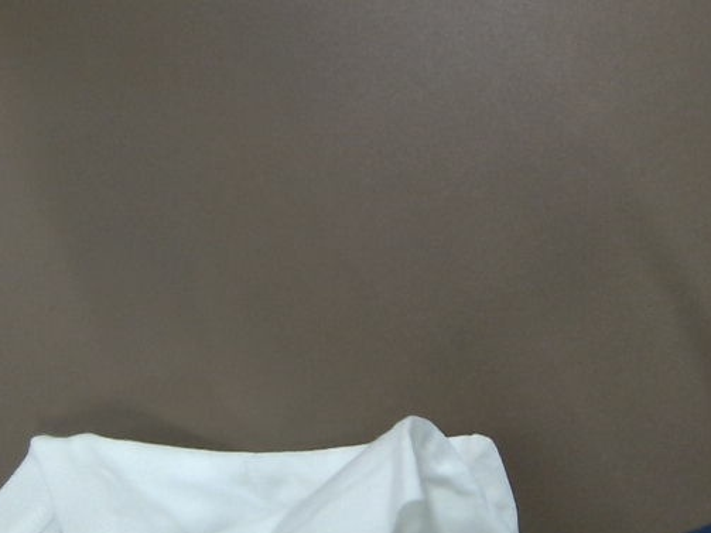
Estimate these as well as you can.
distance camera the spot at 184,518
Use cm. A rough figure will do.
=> I'd say 28 centimetres.
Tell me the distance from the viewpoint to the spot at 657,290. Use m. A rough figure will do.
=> Around 0.24 metres.
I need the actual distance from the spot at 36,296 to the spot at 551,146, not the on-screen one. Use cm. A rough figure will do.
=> It comes to 24 centimetres.
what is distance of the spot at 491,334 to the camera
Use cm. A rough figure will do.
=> Looks like 26 centimetres.
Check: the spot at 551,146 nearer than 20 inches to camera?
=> Yes.
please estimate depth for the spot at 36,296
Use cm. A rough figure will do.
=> About 31 centimetres from the camera.
